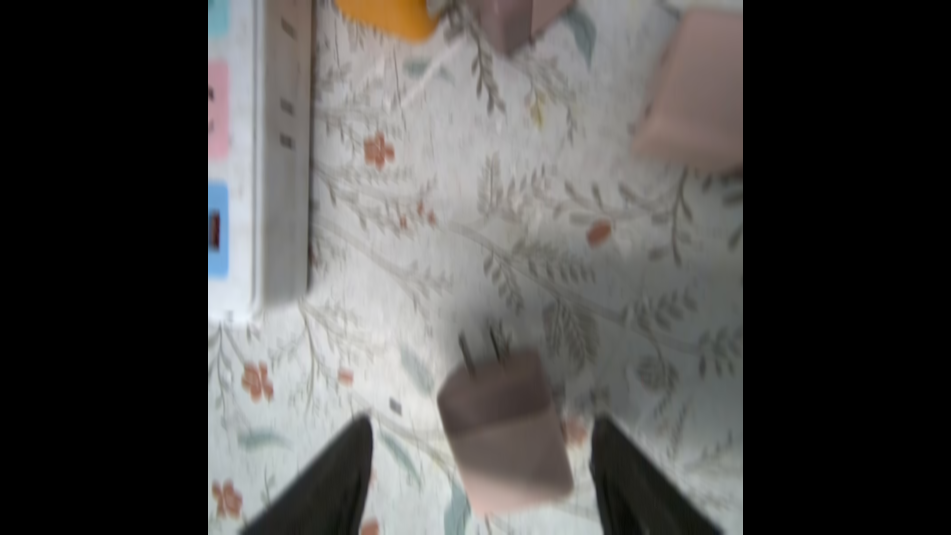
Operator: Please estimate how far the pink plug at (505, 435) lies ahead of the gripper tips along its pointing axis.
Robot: 9 mm
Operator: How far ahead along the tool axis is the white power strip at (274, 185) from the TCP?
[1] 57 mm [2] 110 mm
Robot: [1]
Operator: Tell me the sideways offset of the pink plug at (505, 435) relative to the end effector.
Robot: 7 mm to the right
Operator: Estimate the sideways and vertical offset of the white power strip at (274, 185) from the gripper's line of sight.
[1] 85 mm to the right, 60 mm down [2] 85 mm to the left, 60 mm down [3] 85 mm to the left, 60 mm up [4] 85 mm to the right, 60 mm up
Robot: [3]
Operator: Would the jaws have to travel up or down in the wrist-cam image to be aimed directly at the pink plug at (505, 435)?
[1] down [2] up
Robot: [1]
